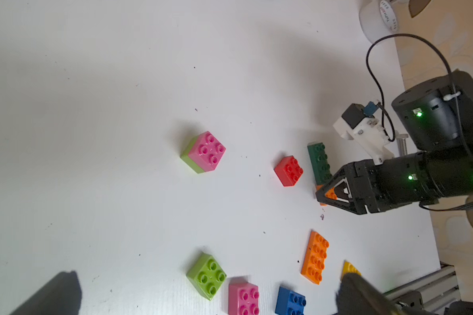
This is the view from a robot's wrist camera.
Input: Where does the small orange brick near (311, 271) sit laterally compared with the fingertips?
Output: 15.1 centimetres right
Input: How far ahead of the fingertips is the pink brick near (243, 292), measured along the gripper's pointing direction?
Output: about 13.7 centimetres
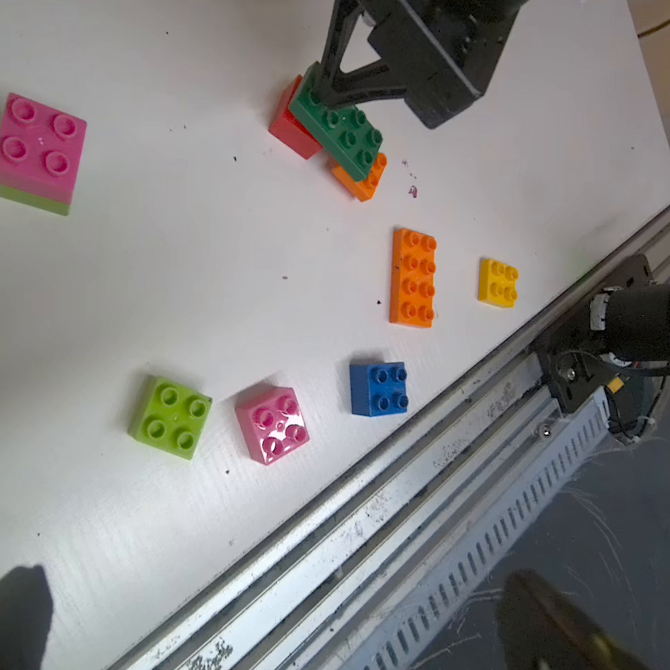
Input: Where does the pink brick near (38, 150) sit laterally compared with the fingertips?
Output: 9.9 centimetres left
Input: How far ahead of the fingertips is the pink brick near (38, 150), measured along the gripper's pointing direction?
Output: about 14.5 centimetres
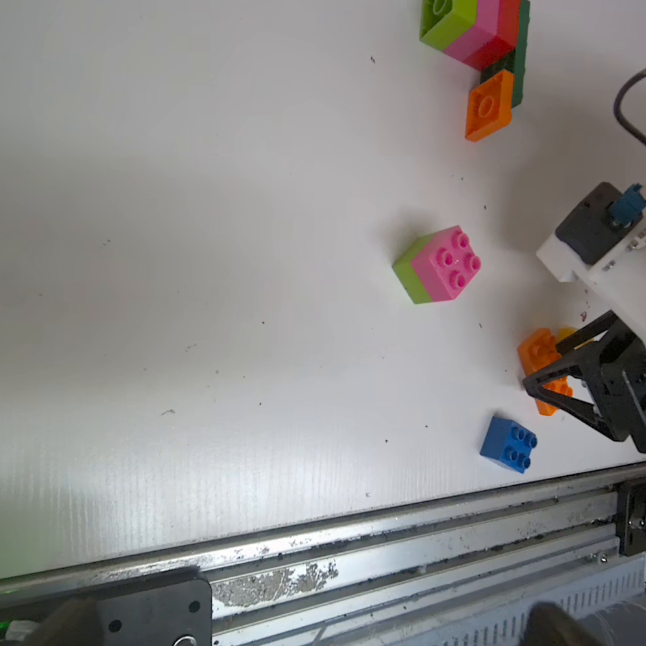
Input: Where does the small orange brick near (489, 115) sit laterally compared with the fingertips?
Output: 12.4 centimetres right
Input: How far ahead of the fingertips is the small orange brick near (489, 115), measured along the gripper's pointing direction?
Output: about 28.0 centimetres
